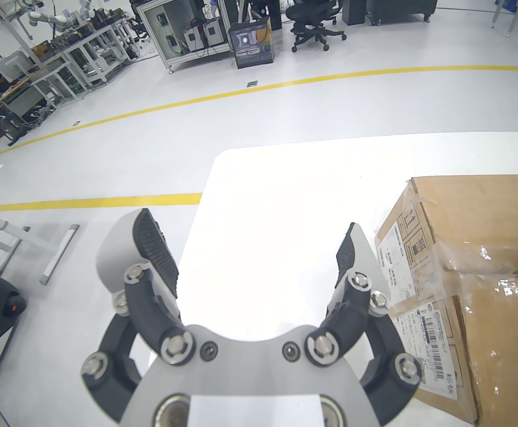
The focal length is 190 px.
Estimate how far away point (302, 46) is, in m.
2.45
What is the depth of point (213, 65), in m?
2.71
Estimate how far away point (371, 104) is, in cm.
154.1
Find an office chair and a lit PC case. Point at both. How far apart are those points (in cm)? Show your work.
Office chair: at (318, 19), depth ≈ 223.4 cm
Lit PC case: at (251, 45), depth ≈ 226.8 cm
Difference in the image plane ≈ 90.5 cm
Depth difference = 226.8 - 223.4 = 3.4 cm
Distance = √(difference in the image plane² + depth difference²) = √(90.5² + 3.4²) = 90.6 cm
